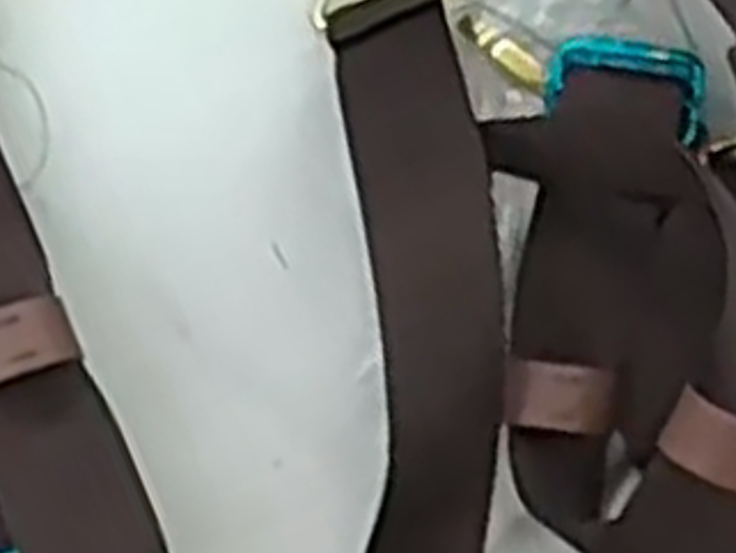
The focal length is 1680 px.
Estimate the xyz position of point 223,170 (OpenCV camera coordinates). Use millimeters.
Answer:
(-43, -31, 510)

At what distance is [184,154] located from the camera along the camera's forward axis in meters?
0.513

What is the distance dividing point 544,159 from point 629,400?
0.074 meters

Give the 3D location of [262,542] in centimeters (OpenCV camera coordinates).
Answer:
(-2.9, 7.4, 47.2)

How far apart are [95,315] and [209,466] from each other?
56mm

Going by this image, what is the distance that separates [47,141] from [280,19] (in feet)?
0.261

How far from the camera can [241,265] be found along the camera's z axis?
501 millimetres

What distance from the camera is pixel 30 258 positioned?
0.453 meters

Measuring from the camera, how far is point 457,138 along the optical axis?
449 mm

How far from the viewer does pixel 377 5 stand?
0.503 meters

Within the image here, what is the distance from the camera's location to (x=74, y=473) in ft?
1.438

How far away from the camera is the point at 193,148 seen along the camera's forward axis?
1.682ft

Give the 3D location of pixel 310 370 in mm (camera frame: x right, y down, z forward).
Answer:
(-16, 27, 490)

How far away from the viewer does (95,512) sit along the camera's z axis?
0.439 meters

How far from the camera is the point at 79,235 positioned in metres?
0.502
